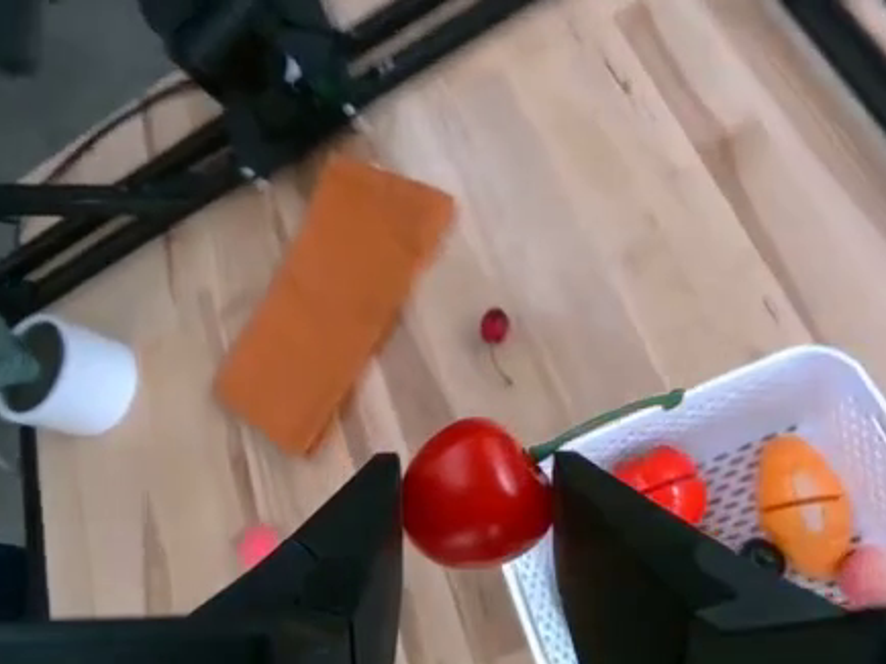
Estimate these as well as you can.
Q1. If a lamp at the camera lit two equally pale objects, which would get more light, the red tomato at [478, 501] or the red ball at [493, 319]?
A) the red tomato B) the red ball
A1. A)

Q2. Reading the photo row by row from the bottom, which of the red tomato at [478, 501] or the red ball would you reach first?
A) the red ball B) the red tomato
A2. B)

Q3. Suppose scene points in front of the lens get negative z values. Which object's z is the maximum of the two, the red ball or the red tomato at [478, 501]?
A) the red ball B) the red tomato
A3. B)

